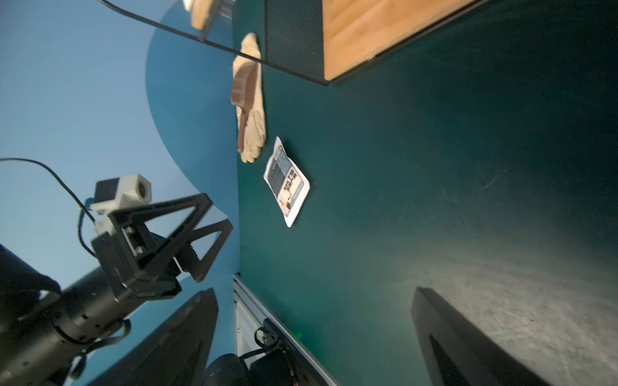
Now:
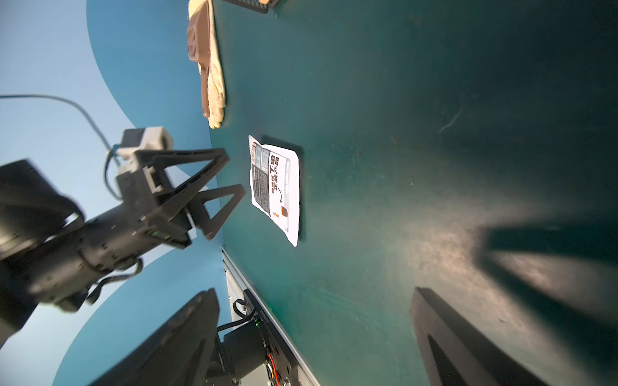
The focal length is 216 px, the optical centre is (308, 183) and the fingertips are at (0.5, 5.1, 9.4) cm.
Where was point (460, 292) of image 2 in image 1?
[499, 302]
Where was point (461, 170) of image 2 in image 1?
[497, 216]
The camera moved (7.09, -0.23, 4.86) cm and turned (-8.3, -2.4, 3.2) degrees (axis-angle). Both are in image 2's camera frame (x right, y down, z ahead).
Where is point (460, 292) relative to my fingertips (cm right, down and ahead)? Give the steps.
Match in image 1: (499, 302)
Lens distortion: small
Corrected for the turn = (499, 302) rotated by (8.3, 2.4, -3.2) degrees = (508, 257)
Disparity in x = 508 - 460 = 48 px
Pixels from centre = 508 - 308 = 200 px
Depth = (focal length × move right - pixels from centre × move ahead) / disparity = (216 × 7.09 - 200 × 4.86) / 48 = (1531.44 - 972) / 48 = 559.44 / 48 = 11.7 cm
Right of the camera ≈ 8.3 cm
Down from the camera ≈ 5.4 cm
Offset = (right, down, depth) - fingertips = (8.3, 5.4, 11.7) - (0.5, 5.1, 9.4) = (7.8, 0.3, 2.3) cm
Between the fingers? no
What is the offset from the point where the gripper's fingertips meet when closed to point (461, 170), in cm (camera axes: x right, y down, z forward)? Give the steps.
Match in image 1: (497, 216)
Lens distortion: small
Corrected for the turn = (497, 216) rotated by (8.3, 2.4, -3.2) degrees = (513, 174)
Disparity in x = 513 - 461 = 52 px
Pixels from centre = 513 - 308 = 205 px
Depth = (focal length × move right - pixels from centre × move ahead) / disparity = (216 × 7.09 - 205 × 4.86) / 52 = (1531.44 - 996.3) / 52 = 535.14 / 52 = 10.3 cm
Right of the camera = (x - centre x) × depth / focal length = (461 - 308) × 10.3 / 216 = 7.3 cm
Down from the camera = (y - centre y) × depth / focal length = (170 - 183) × 10.3 / 216 = -0.6 cm
Offset = (right, down, depth) - fingertips = (7.3, -0.6, 10.3) - (0.5, 5.1, 9.4) = (6.8, -5.7, 0.9) cm
Between the fingers? no
